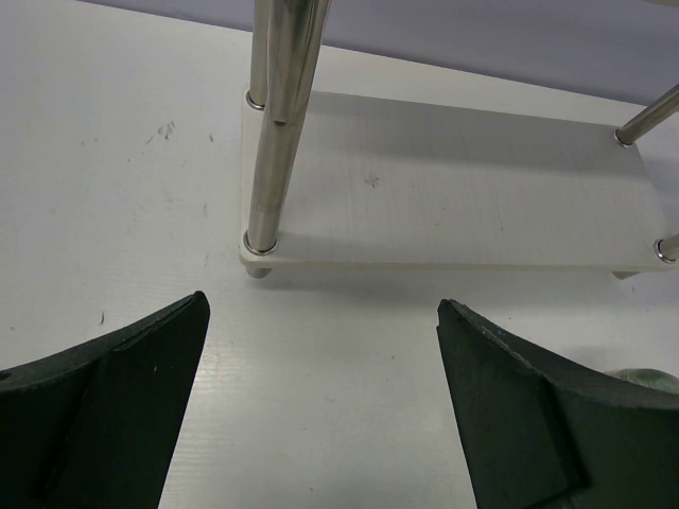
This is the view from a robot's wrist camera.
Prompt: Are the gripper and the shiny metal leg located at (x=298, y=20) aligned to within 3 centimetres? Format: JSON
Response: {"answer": false}

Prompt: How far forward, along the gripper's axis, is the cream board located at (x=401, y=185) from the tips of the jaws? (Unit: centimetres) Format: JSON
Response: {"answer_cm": 24.6}

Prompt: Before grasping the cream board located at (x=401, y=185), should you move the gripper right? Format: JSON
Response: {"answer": true}

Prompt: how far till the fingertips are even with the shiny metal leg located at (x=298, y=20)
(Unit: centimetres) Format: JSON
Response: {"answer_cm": 9.2}

